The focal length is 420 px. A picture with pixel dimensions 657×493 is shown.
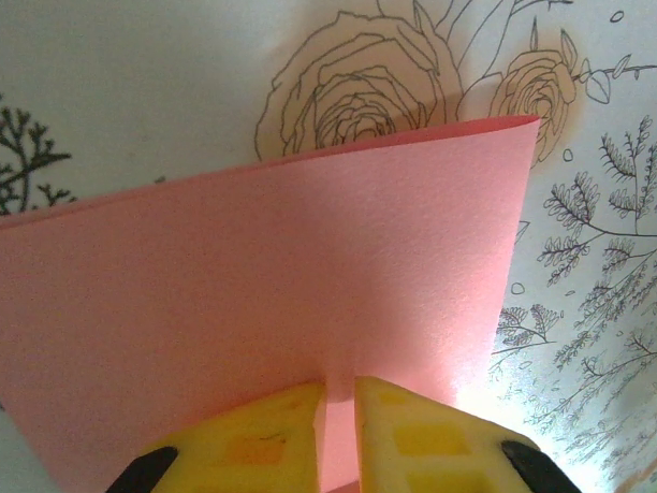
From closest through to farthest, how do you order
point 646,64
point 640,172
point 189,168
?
point 189,168 → point 646,64 → point 640,172

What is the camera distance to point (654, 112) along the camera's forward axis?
11.1 cm

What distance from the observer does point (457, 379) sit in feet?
0.382

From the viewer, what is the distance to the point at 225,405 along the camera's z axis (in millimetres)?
80

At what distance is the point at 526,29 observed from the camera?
3.07 inches

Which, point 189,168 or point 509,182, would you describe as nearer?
point 189,168

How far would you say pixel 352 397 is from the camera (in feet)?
0.322

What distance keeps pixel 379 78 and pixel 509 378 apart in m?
0.110

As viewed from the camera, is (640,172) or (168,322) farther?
(640,172)

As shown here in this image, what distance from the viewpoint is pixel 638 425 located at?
0.793ft

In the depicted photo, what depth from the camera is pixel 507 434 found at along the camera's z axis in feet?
0.213

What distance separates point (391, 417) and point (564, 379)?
0.119m

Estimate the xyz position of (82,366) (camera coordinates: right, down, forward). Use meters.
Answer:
(-0.037, 0.018, 0.063)

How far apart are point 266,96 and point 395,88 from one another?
23mm

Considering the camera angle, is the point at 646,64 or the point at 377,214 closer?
the point at 377,214

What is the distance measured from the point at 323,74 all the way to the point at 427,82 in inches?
0.81

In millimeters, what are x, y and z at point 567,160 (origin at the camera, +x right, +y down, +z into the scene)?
(59, -21, 101)

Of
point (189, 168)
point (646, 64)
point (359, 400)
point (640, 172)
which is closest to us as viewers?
point (189, 168)

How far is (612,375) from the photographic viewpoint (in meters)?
0.183

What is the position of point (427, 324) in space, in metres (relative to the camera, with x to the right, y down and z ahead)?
(0.023, 0.018, 0.098)

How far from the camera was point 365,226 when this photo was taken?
76 millimetres

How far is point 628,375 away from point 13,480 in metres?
0.232

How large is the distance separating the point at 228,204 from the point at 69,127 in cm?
2.2
